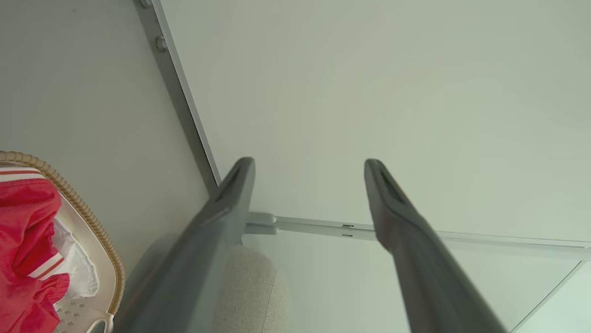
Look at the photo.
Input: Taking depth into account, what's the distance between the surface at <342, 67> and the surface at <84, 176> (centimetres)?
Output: about 55.3 cm
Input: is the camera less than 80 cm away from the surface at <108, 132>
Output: yes
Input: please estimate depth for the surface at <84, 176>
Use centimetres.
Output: about 51.0 cm
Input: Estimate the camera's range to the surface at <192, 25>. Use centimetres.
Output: about 56.7 cm
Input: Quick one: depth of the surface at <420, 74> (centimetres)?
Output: about 53.5 cm
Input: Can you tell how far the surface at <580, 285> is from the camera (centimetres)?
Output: about 81.3 cm
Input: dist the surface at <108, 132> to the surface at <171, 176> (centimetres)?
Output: about 23.1 cm
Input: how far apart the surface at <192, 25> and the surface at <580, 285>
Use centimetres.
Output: about 134.6 cm
